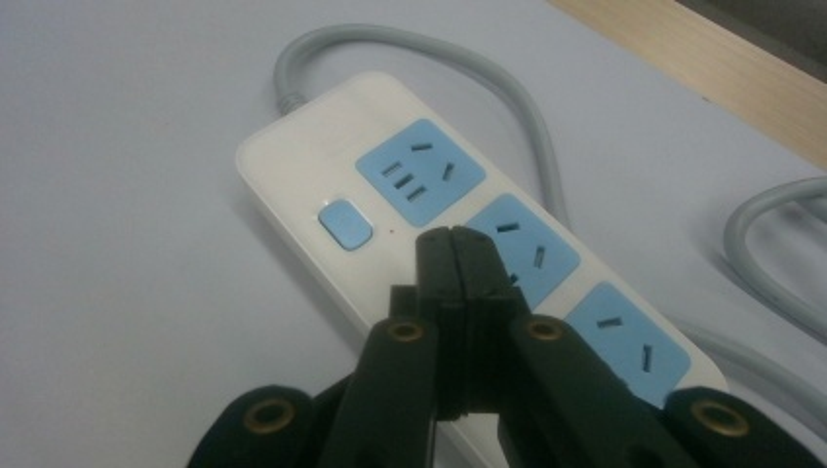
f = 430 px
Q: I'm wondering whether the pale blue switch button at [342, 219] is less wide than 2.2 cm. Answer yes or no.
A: Yes.
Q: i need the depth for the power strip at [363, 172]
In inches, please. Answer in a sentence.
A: The range from the camera to the power strip at [363, 172] is 5.8 in.
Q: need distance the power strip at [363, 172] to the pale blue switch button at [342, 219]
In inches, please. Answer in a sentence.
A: The Euclidean distance from the power strip at [363, 172] to the pale blue switch button at [342, 219] measures 0.8 in.
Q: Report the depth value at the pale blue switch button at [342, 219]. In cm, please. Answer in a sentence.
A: The pale blue switch button at [342, 219] appears at a camera distance of 13.8 cm.
